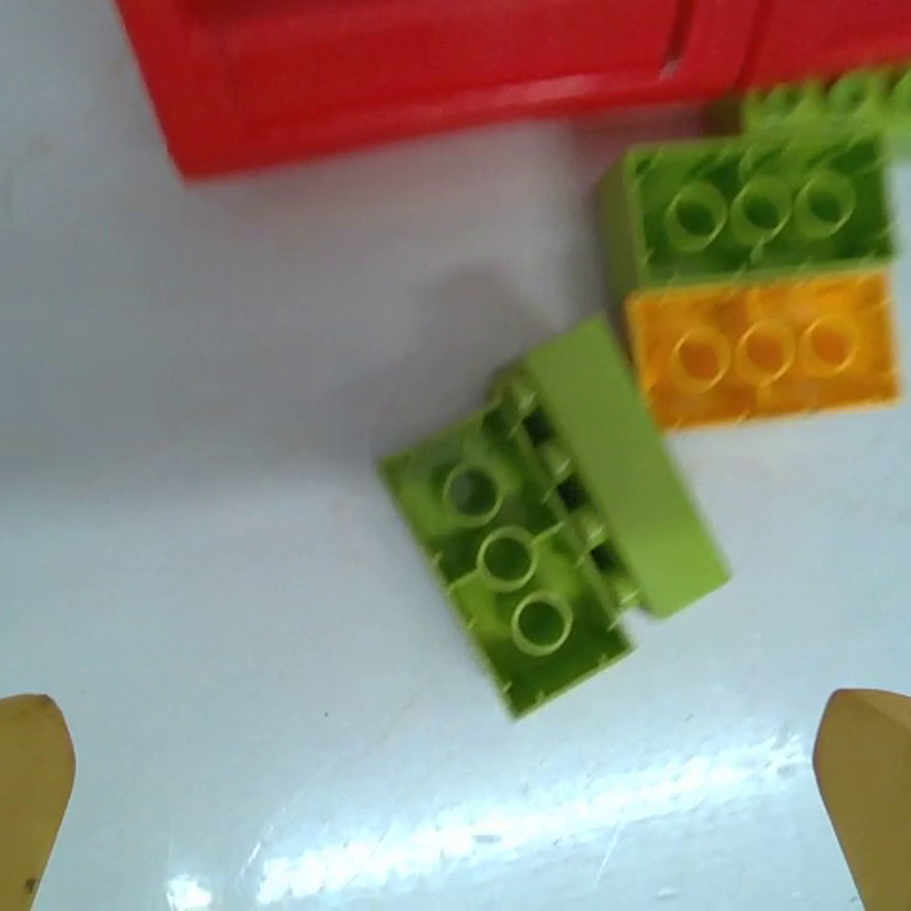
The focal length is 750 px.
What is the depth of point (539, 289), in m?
0.184
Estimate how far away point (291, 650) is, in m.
0.178
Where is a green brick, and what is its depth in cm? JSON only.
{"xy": [771, 204], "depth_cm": 17.0}
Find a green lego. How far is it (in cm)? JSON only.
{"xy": [547, 507], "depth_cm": 16.3}
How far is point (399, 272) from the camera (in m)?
0.180
